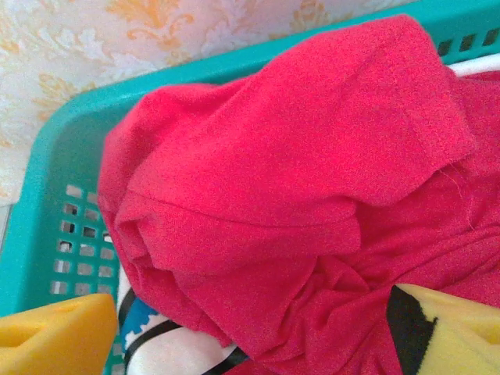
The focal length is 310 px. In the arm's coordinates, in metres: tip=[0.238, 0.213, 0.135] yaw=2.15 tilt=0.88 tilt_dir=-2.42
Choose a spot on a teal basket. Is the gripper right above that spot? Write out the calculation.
Teal basket: pixel (47, 202)
Going straight down, the gripper lands at: (271, 308)
Error right in the picture ≈ -0.113 m
Error up in the picture ≈ 0.051 m
Picture right, in the arm's axes = (cos(yaw), sin(yaw)) = (cos(2.15), sin(2.15)) = (-0.547, 0.837)
Picture up, in the arm's axes = (-sin(yaw), cos(yaw)) = (-0.837, -0.547)
Move = error right · picture right + error up · picture up = -0.113 · (-0.547, 0.837) + 0.051 · (-0.837, -0.547) = (0.019, -0.122) m
Goal = tip + move = (0.238, 0.213) + (0.019, -0.122) = (0.257, 0.091) m
Distance to move = √(0.019² + (-0.122)²) = 0.123 m
Lined up (within 0.02 m)? 0.123 ≥ 0.02, so no
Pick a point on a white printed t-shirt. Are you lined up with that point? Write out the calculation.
White printed t-shirt: pixel (168, 351)
Going straight down, the gripper lands at: (271, 308)
Error right in the picture ≈ -0.055 m
Error up in the picture ≈ -0.020 m
Picture right, in the arm's axes = (cos(yaw), sin(yaw)) = (cos(2.15), sin(2.15)) = (-0.547, 0.837)
Picture up, in the arm's axes = (-sin(yaw), cos(yaw)) = (-0.837, -0.547)
Move = error right · picture right + error up · picture up = -0.055 · (-0.547, 0.837) + (-0.020) · (-0.837, -0.547) = (0.047, -0.035) m
Goal = tip + move = (0.238, 0.213) + (0.047, -0.035) = (0.285, 0.178) m
Distance to move = √(0.047² + (-0.035)²) = 0.059 m
Lined up (within 0.02 m)? 0.059 ≥ 0.02, so no
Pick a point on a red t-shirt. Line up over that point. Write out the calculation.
Red t-shirt: pixel (297, 172)
Going straight down, the gripper lands at: (271, 308)
Error right in the picture ≈ 0.017 m
Error up in the picture ≈ 0.048 m
Picture right, in the arm's axes = (cos(yaw), sin(yaw)) = (cos(2.15), sin(2.15)) = (-0.547, 0.837)
Picture up, in the arm's axes = (-sin(yaw), cos(yaw)) = (-0.837, -0.547)
Move = error right · picture right + error up · picture up = 0.017 · (-0.547, 0.837) + 0.048 · (-0.837, -0.547) = (-0.049, -0.012) m
Goal = tip + move = (0.238, 0.213) + (-0.049, -0.012) = (0.189, 0.201) m
Distance to move = √((-0.049)² + (-0.012)²) = 0.050 m
Lined up before moving (within 0.02 m)? 0.050 ≥ 0.02, so no
